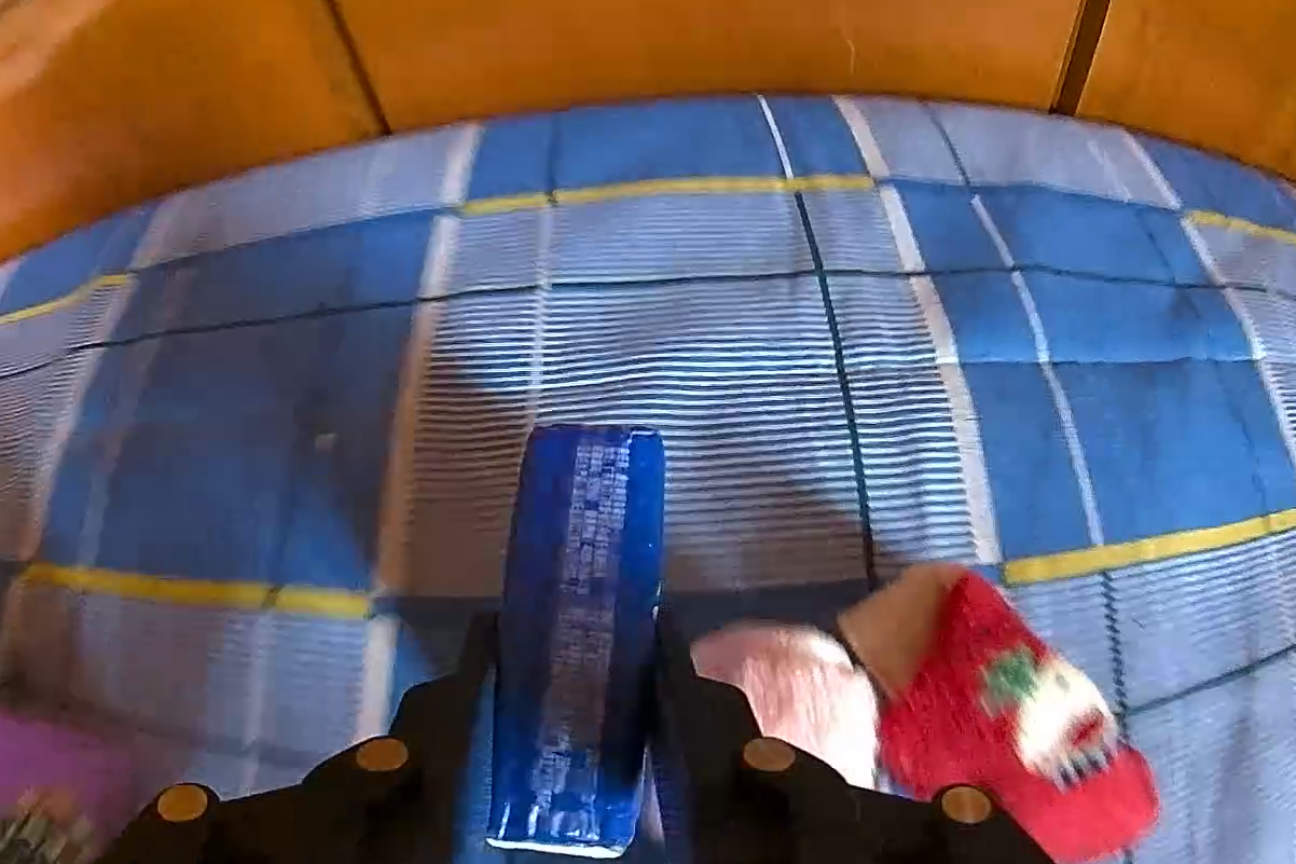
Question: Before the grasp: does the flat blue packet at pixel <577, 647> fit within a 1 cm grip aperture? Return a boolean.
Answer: false

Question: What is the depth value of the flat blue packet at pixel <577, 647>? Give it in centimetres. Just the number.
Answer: 10.3

